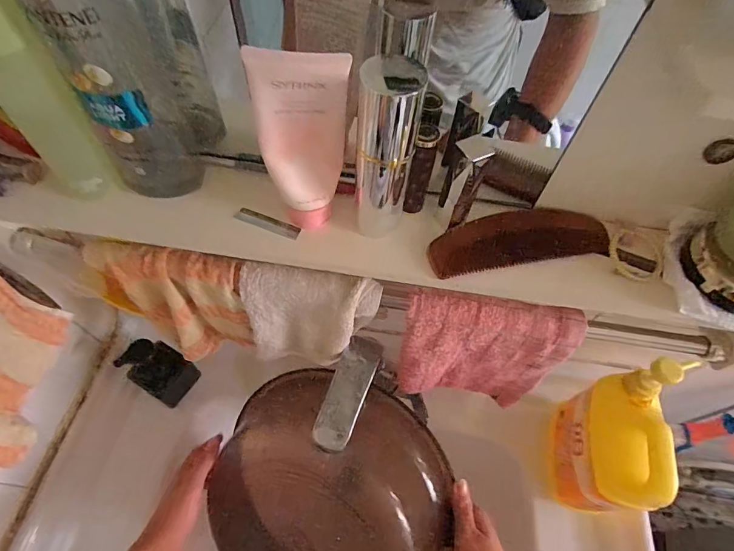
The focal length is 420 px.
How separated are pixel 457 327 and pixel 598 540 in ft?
1.273

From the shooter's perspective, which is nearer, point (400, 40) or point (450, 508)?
point (400, 40)

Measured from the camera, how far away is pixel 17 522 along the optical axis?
51.3cm

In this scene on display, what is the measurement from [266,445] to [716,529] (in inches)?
42.19

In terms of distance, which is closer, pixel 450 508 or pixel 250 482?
pixel 450 508

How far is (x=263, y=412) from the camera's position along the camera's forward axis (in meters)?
0.569

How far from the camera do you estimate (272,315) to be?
1.441 feet

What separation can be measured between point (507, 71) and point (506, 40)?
0.212ft

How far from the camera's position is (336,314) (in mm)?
404

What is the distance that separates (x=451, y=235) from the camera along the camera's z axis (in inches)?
13.69

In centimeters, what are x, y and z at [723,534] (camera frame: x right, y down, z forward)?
(79.9, 58.0, 94.6)

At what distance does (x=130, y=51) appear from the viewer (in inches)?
11.09

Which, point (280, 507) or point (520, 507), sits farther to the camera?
point (520, 507)

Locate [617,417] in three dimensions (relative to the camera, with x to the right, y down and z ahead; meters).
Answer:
(0.281, 0.160, 0.475)

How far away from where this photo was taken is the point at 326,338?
0.446 meters

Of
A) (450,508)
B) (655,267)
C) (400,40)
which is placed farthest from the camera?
(450,508)

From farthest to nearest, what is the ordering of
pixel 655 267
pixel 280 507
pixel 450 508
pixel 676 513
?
1. pixel 676 513
2. pixel 280 507
3. pixel 450 508
4. pixel 655 267

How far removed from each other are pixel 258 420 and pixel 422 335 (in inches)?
10.83

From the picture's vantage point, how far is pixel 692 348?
0.418m

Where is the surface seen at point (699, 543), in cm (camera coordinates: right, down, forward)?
(77.5, 62.3, 98.4)

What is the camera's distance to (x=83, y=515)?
0.567 m

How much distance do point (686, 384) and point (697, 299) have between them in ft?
1.332

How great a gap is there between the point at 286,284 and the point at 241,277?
0.044m
